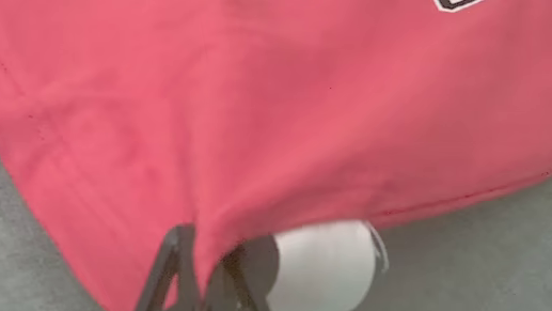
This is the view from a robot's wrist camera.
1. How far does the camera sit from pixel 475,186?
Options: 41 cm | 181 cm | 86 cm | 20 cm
20 cm
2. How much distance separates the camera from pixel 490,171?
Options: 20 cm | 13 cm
20 cm
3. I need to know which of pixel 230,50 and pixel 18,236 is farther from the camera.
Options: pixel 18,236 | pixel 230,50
pixel 230,50
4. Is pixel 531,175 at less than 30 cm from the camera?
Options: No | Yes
Yes
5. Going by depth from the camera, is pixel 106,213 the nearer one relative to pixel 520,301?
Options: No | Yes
Yes
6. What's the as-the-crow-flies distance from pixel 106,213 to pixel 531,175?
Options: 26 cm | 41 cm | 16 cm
16 cm
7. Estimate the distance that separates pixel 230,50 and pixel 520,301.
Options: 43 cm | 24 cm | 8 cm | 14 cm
14 cm
